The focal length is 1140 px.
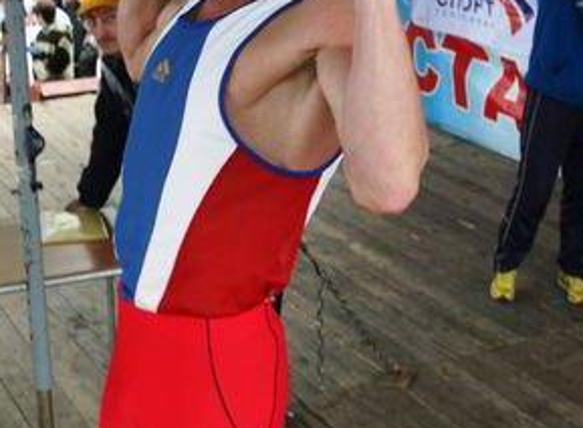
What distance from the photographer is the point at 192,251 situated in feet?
5.94

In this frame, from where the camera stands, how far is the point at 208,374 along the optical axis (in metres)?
1.87

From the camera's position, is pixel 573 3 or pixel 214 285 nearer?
pixel 214 285

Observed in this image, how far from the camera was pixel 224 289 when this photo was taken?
6.04 feet

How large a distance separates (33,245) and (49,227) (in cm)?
83

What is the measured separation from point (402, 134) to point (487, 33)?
533cm

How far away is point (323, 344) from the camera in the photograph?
441cm

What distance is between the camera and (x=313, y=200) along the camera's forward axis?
1838 millimetres

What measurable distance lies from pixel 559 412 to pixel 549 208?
2.10 metres

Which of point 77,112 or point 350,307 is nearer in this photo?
point 350,307

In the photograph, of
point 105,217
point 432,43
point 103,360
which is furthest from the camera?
point 432,43

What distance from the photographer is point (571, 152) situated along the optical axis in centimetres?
469

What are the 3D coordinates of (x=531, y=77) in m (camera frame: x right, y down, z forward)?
(0.95, -0.54, 4.61)

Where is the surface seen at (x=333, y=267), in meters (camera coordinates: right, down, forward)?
(0.19, 0.24, 5.18)

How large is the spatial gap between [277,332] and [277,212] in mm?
281

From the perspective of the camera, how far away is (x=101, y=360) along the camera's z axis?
427 centimetres

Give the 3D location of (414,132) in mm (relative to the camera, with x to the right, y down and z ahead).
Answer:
(149, -100, 1408)

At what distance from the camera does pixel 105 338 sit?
449cm

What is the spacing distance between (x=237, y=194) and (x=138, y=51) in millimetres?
525

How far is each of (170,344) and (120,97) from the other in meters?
1.72

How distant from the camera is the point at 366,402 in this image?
4.00 metres

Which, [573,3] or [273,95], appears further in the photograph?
[573,3]

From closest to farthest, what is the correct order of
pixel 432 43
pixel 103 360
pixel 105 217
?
1. pixel 105 217
2. pixel 103 360
3. pixel 432 43
